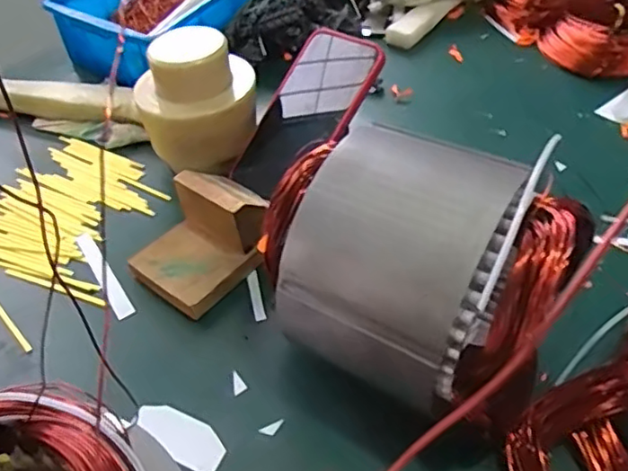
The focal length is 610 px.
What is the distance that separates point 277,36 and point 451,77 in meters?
0.222

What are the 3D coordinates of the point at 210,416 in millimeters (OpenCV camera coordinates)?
(-71, 121, 410)

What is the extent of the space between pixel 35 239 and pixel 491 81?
0.501 metres

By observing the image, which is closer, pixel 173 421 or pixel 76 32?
pixel 173 421

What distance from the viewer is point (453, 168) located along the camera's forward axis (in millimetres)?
343

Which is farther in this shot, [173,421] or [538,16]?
[538,16]

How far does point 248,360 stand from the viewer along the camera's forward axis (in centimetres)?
43.8

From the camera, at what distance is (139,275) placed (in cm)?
48.0

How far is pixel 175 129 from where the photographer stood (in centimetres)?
50.9

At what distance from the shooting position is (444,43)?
0.744 metres

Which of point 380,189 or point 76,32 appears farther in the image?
point 76,32

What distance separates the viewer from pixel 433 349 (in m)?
0.314

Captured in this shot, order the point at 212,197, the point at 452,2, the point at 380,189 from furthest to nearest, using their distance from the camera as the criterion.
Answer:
the point at 452,2 > the point at 212,197 > the point at 380,189

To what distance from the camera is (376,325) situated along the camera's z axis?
0.323 metres

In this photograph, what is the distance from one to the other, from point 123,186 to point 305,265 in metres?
0.300

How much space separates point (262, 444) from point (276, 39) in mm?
523

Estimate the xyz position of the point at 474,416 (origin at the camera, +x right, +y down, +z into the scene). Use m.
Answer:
(0.088, 0.100, 0.351)

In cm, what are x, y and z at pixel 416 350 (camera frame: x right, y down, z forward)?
(5.1, 5.8, 31.9)

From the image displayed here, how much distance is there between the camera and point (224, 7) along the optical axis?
2.245 ft

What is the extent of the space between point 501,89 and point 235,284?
37.5cm

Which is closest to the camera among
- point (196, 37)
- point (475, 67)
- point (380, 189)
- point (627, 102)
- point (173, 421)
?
point (380, 189)

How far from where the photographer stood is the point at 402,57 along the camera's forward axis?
0.732m

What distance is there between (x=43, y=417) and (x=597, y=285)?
0.404 metres
